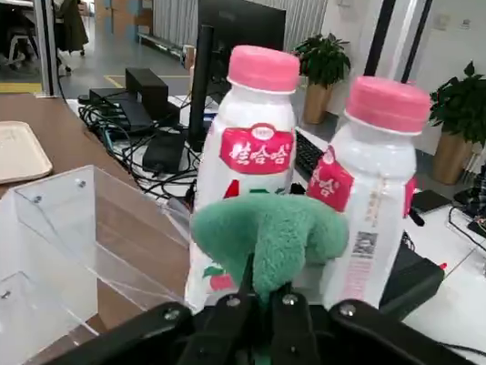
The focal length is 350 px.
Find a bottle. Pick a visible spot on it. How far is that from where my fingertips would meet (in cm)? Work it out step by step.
Where the fingertips would meet: at (273, 280), depth ≈ 15.6 cm
Bottle: at (367, 167), depth ≈ 17.0 cm
Ahead = object depth - fingertip depth = 17.0 - 15.6 = 1.4 cm
Right of the fingertips ≈ 4.4 cm
Down from the fingertips ≈ -5.0 cm
Distance = √(ahead² + right² + down²) = √(1.4² + 4.4² + (-5.0)²) = 6.8 cm
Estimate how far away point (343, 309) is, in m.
0.108
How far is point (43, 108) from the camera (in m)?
1.037
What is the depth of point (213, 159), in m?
0.208
